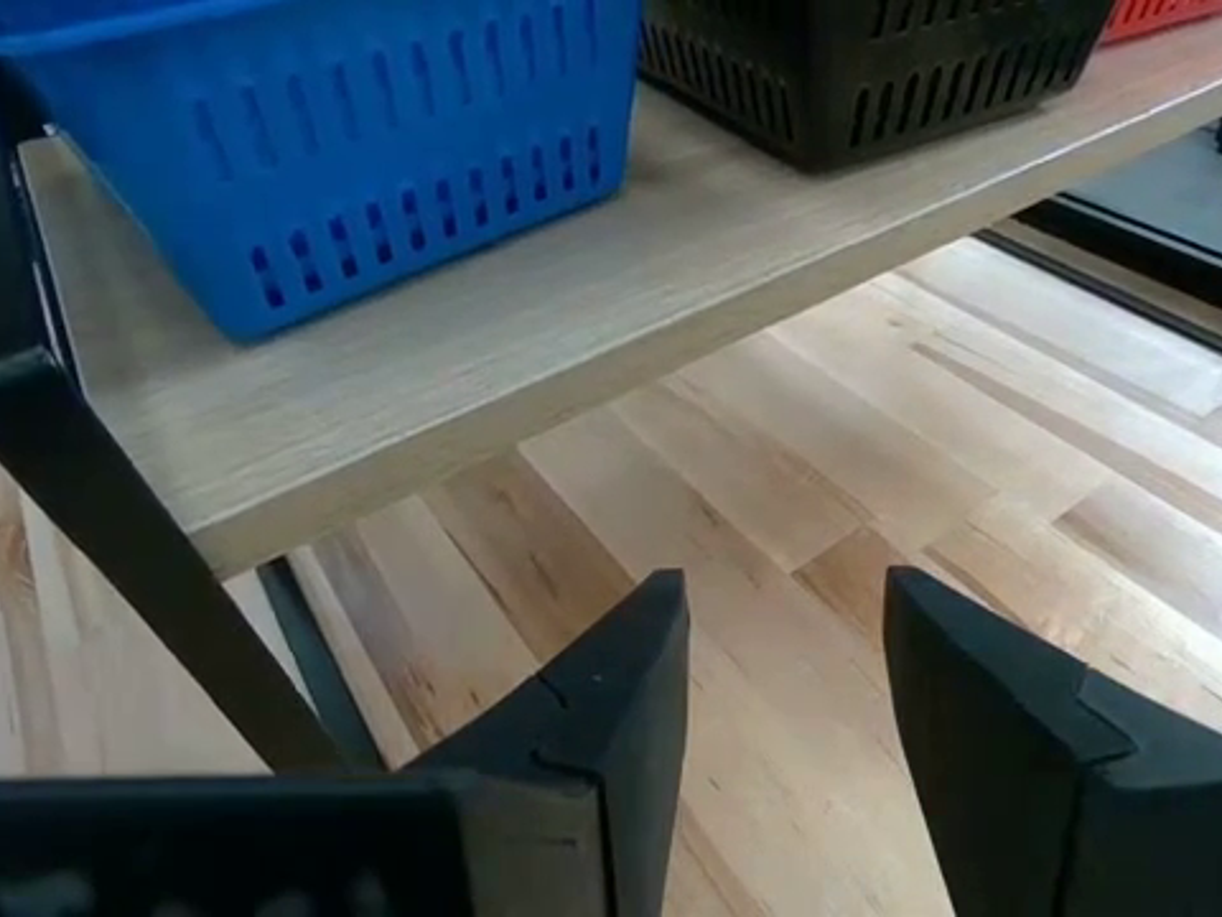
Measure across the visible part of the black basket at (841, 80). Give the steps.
Real span ≈ 11.1 cm
Opposite edges: (660, 85), (1073, 85)
Span in the image = 1073 - 660 = 413 px
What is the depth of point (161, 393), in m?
0.147
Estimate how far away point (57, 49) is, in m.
0.108
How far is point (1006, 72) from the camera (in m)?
0.201
